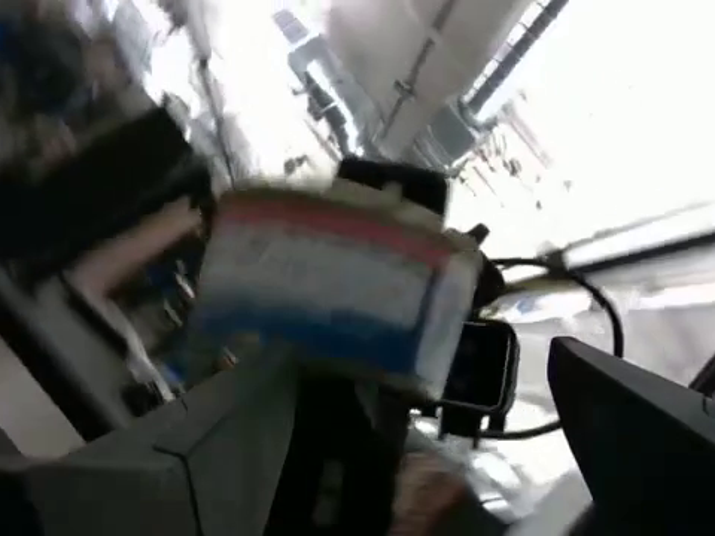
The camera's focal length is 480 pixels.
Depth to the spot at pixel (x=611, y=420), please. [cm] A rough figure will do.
About 8 cm.
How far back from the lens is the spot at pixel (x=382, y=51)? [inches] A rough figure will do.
About 132 in.
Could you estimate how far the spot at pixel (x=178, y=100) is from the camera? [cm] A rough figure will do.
About 441 cm.
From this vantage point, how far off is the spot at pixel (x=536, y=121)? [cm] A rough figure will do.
About 241 cm.
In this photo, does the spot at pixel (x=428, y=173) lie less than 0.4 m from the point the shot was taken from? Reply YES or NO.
YES.
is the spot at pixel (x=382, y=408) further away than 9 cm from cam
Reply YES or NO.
YES.
